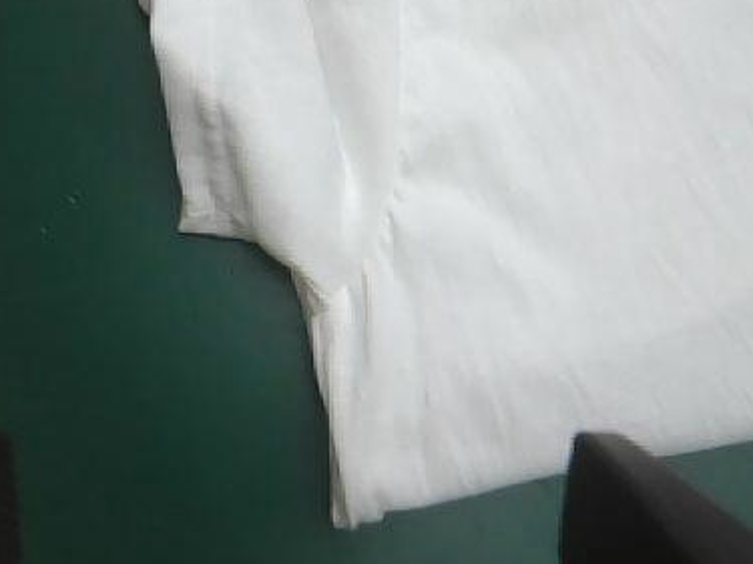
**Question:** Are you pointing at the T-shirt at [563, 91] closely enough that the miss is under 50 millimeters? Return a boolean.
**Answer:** False

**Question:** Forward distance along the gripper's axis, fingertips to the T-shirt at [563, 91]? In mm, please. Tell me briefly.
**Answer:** 232 millimeters or so.

